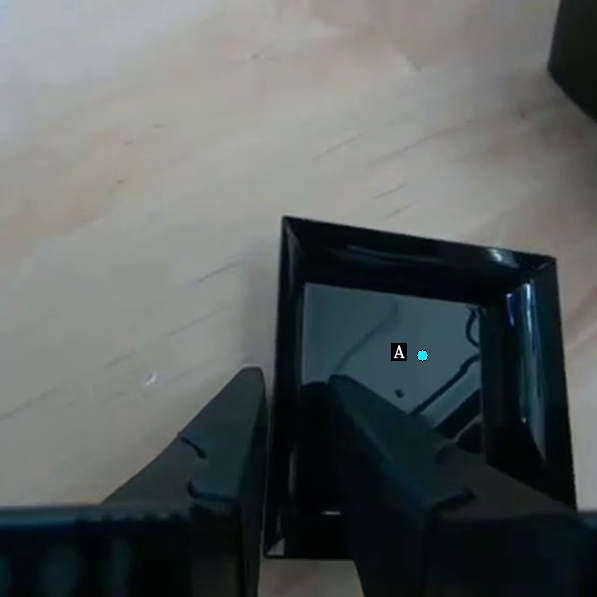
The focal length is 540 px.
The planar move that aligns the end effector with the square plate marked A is 2.6 centimetres right and 0.6 centimetres up.
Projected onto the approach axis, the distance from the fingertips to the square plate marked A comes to 0.7 centimetres.
